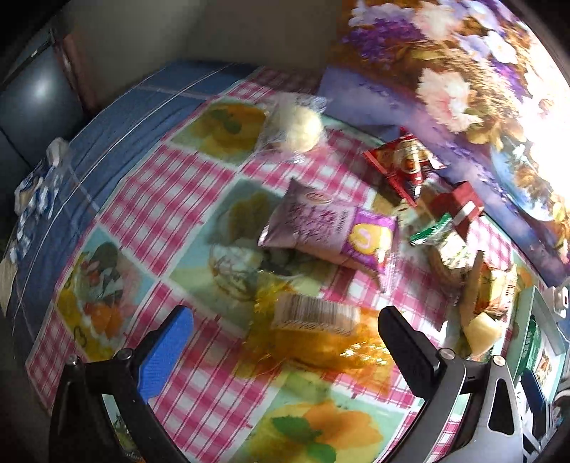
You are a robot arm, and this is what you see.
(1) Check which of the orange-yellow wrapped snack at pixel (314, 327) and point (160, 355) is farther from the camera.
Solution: The orange-yellow wrapped snack at pixel (314, 327).
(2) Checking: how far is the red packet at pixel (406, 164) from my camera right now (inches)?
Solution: 7 inches.
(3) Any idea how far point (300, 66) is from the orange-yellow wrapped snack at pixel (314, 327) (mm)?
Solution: 416 millimeters.
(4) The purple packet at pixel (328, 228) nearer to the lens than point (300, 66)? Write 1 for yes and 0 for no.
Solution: 1
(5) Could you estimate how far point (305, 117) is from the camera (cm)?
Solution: 19 centimeters.
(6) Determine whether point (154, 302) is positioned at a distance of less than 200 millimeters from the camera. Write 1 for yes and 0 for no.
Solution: 1
